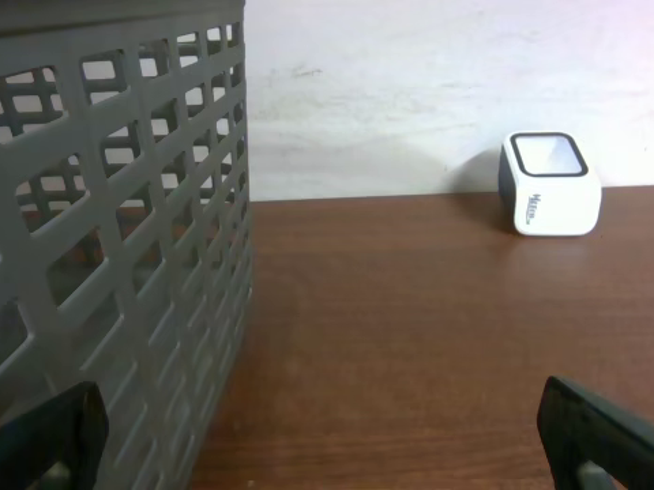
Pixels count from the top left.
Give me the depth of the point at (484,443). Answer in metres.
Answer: ~0.281m
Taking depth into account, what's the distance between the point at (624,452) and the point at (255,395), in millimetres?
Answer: ~285mm
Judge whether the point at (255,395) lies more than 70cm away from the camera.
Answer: no
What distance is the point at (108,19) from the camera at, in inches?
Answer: ~5.1in
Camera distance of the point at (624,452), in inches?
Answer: ~2.7in
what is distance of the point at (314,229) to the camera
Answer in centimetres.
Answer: ~54.7cm
